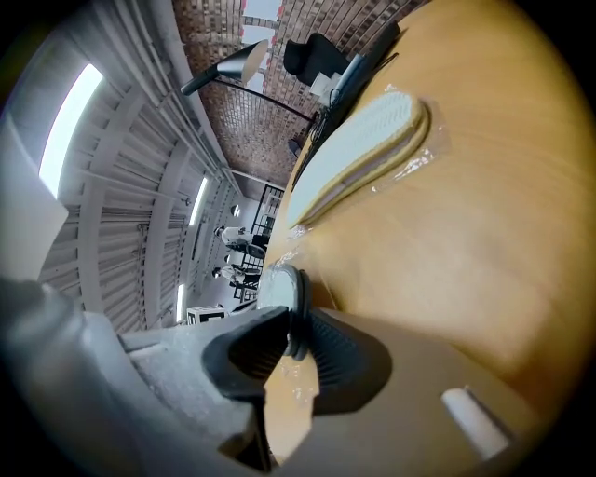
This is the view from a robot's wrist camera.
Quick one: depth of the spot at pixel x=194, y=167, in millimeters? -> I'd say 2976 mm.
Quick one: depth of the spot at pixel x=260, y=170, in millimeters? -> I'd say 3960 mm.
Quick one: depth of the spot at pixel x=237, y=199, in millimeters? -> I'd say 5102 mm.
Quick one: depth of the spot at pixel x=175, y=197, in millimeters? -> I'd say 2227 mm.
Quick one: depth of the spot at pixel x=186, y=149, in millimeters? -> I'd say 2064 mm.
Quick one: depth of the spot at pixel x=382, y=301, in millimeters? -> I'd say 81 mm.
